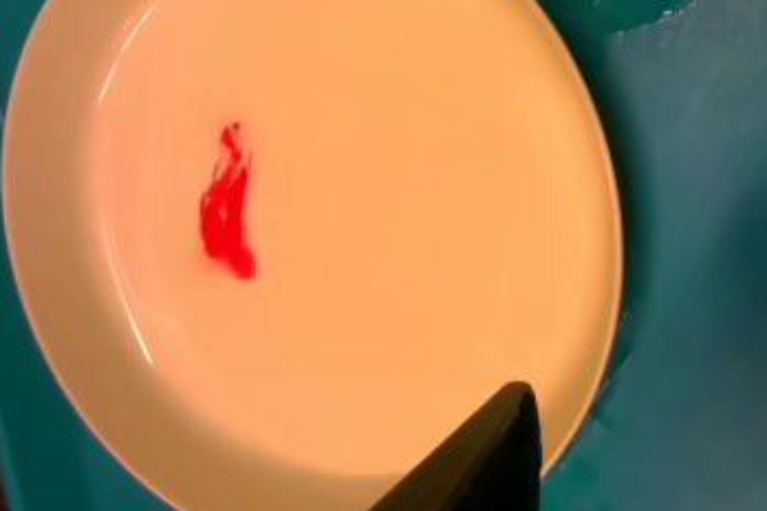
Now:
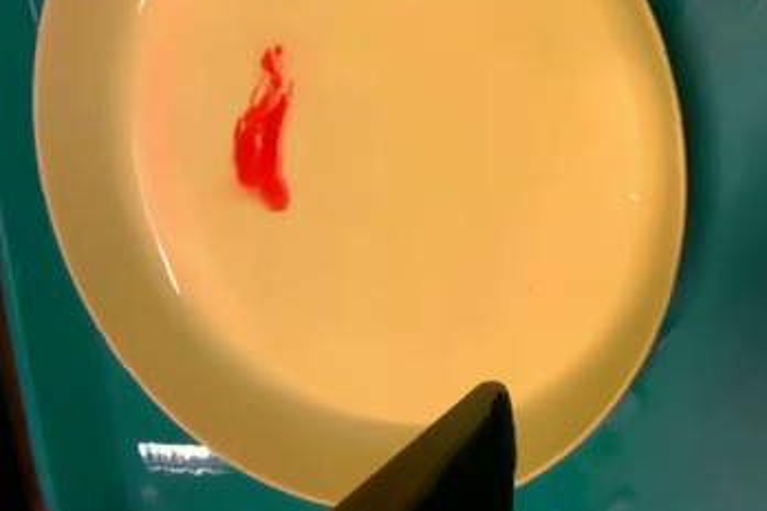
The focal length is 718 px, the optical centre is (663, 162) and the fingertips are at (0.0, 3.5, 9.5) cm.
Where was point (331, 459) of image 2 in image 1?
out of view
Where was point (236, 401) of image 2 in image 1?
[218, 471]
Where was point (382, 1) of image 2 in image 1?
[330, 70]
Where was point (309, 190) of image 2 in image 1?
[275, 255]
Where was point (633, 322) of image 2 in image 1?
[587, 352]
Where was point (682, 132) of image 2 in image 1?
[612, 167]
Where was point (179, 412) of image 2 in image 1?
[163, 487]
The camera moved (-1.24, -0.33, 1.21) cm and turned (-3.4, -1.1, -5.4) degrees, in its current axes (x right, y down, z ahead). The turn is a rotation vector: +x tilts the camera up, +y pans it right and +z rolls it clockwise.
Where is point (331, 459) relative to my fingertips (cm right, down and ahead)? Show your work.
Match in image 1: out of view, so can't triangulate
Depth by eye ≈ 20.5 cm
Right of the camera ≈ -9.6 cm
Down from the camera ≈ 8.6 cm
Offset = (right, down, depth) − fingertips = (-9.6, 8.6, 20.5) − (0.0, 3.5, 9.5) = (-9.6, 5.1, 11.0) cm
Is that point where the fingertips would close? no
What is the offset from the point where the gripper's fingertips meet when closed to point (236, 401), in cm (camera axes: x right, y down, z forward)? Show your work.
Match in image 1: (218, 471)
Lens distortion: small
Corrected for the turn = (218, 471) rotated by (3.4, 1.1, 5.4) degrees = (222, 378)
Shift in y = 378 − 401 = -23 px
Pixels from centre = 378 − 162 = 216 px
Depth = (focal length × move down − pixels from centre × move ahead) / shift = (718 × (-0.33) − 216 × 1.21) / (-23) = (-236.94 − 261.36) / (-23) = -498.3 / (-23) = 21.7 cm
Right of the camera ≈ -13.1 cm
Down from the camera ≈ 7.3 cm
Offset = (right, down, depth) − fingertips = (-13.1, 7.3, 21.7) − (0.0, 3.5, 9.5) = (-13.1, 3.8, 12.2) cm
Is that point where the fingertips would close? no
